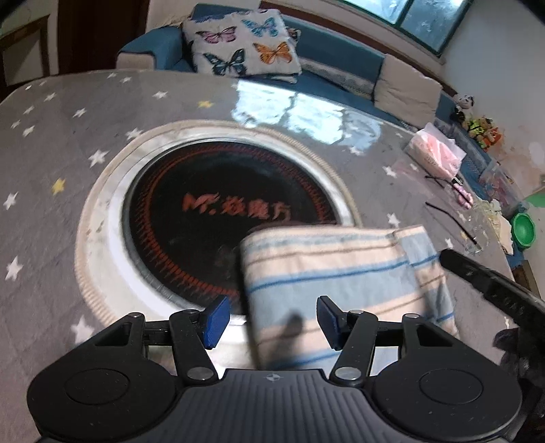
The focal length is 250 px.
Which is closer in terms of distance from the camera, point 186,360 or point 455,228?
point 186,360

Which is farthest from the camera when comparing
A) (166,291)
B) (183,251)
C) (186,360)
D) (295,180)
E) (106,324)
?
(295,180)

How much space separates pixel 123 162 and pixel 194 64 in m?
1.195

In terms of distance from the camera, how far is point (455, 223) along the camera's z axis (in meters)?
0.387

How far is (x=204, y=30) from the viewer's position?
39.36 inches

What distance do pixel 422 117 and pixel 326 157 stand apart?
1.864 meters

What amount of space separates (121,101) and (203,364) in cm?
42.1

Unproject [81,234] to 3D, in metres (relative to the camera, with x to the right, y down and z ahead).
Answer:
(-0.182, -0.006, 0.188)

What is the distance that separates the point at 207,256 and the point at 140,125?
0.728 ft

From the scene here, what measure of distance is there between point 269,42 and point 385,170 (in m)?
1.248

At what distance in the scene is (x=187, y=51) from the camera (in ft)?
3.541

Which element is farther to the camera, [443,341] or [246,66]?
[246,66]

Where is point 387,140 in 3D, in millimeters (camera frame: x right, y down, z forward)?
(242, -213, 471)

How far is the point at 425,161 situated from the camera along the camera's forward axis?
0.442m

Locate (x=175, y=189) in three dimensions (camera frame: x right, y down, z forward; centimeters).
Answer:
(-10.4, -5.5, 25.1)

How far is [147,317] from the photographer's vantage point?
17.6cm

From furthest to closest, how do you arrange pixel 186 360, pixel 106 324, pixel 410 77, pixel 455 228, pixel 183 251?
pixel 410 77 > pixel 455 228 > pixel 183 251 > pixel 106 324 > pixel 186 360

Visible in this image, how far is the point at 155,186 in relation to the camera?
0.246 m

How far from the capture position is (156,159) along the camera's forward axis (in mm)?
266

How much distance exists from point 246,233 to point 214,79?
35.9 cm

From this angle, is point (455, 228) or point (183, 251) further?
point (455, 228)

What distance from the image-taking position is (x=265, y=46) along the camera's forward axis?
3.628 ft

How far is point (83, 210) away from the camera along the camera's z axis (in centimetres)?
20.1
